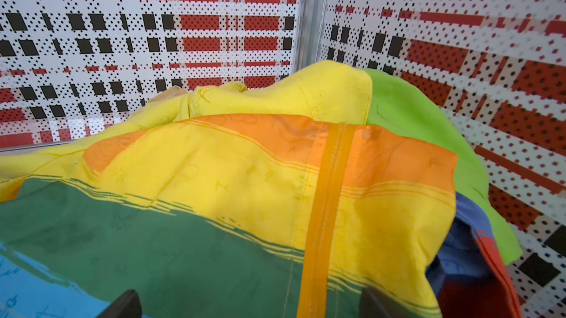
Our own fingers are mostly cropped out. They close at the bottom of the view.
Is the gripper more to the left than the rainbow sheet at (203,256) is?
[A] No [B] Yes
[A]
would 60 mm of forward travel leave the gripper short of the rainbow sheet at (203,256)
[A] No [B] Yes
[A]
